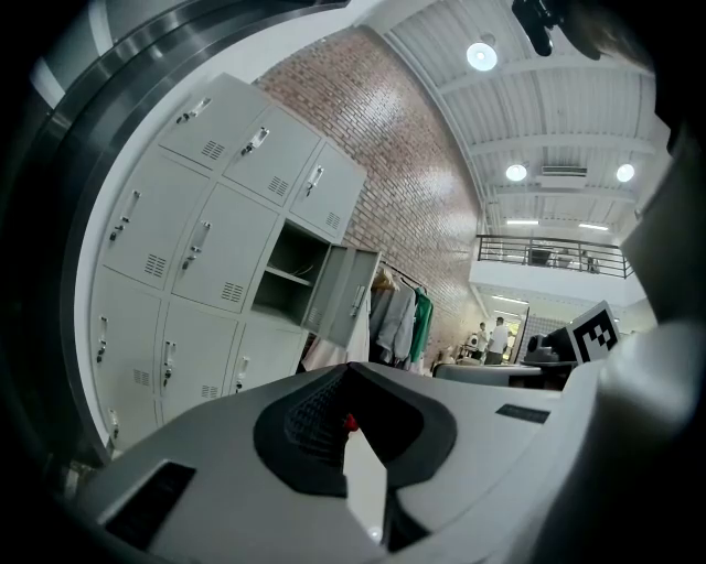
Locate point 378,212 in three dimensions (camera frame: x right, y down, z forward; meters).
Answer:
(0.270, -0.656, 1.533)

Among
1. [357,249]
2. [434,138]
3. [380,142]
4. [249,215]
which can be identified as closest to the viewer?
[249,215]

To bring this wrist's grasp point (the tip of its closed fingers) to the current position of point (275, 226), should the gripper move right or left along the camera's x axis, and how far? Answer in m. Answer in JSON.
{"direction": "left", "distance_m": 0.303}

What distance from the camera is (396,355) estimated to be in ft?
3.874

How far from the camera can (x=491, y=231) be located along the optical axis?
18.590ft

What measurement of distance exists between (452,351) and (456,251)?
2.802 metres

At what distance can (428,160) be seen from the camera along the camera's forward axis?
207.9cm

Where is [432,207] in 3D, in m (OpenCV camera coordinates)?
(1.236, -1.089, 2.248)

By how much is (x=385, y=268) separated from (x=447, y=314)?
2702mm

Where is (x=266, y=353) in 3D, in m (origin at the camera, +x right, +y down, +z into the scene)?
(-0.362, 0.316, 0.634)

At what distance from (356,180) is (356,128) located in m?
0.970

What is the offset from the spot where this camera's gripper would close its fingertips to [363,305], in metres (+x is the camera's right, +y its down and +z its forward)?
(0.039, 0.046, 0.515)

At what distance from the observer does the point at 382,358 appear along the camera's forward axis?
1208mm

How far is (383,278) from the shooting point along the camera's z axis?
1316mm

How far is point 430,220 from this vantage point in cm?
223.1

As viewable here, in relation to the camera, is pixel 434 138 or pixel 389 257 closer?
pixel 389 257

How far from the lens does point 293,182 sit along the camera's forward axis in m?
0.616

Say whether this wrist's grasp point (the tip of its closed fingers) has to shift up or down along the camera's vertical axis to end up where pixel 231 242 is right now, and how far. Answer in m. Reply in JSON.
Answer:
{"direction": "up", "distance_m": 0.183}

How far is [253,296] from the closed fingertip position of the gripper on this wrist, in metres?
0.606

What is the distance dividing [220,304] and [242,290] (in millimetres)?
97

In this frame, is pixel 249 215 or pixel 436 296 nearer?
pixel 249 215

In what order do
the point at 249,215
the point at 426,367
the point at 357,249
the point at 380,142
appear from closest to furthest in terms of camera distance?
the point at 249,215
the point at 357,249
the point at 380,142
the point at 426,367

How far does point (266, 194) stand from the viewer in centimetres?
55.7

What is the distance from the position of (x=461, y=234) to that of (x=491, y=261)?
170.6 centimetres

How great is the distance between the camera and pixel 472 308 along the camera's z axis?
5.115m

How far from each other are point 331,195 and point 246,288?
55.3 cm
